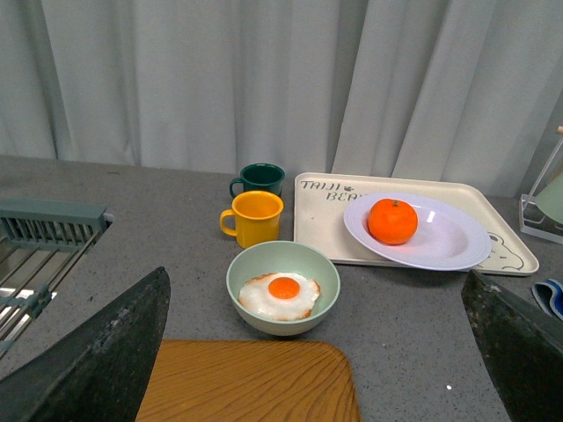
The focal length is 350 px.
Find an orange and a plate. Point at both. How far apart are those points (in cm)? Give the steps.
Orange: pixel (391, 219), depth ≈ 53.0 cm
Plate: pixel (450, 241), depth ≈ 58.2 cm
Difference across the image ≈ 12.1 cm
Depth difference = 58.2 − 53.0 = 5.2 cm
Straight-line distance = √(difference across the image² + depth difference²) = √(12.1² + 5.2²) = 13.2 cm
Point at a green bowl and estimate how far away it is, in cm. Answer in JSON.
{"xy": [278, 255], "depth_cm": 46.9}
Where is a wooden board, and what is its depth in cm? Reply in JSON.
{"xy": [204, 380], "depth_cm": 34.5}
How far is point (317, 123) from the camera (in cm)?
67.0
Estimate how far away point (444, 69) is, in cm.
59.4
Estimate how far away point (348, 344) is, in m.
0.407
